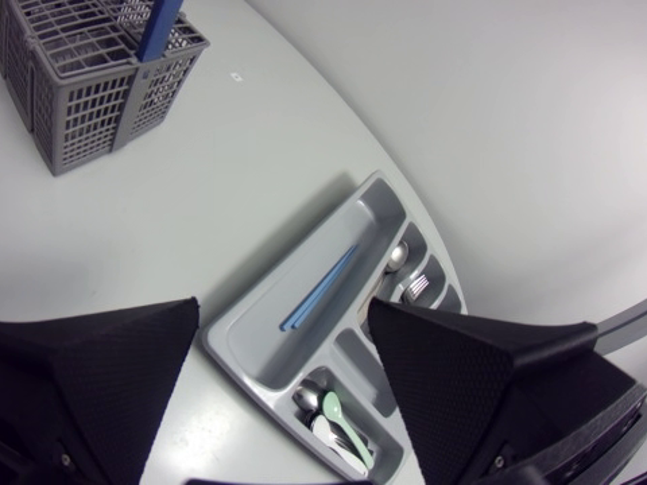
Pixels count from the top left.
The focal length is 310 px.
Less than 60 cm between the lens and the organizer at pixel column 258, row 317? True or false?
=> true
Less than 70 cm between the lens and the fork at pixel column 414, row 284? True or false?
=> true
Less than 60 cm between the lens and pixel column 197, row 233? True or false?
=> true
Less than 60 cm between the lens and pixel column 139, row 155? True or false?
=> true
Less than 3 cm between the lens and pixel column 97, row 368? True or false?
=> false
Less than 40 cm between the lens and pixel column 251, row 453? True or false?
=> true
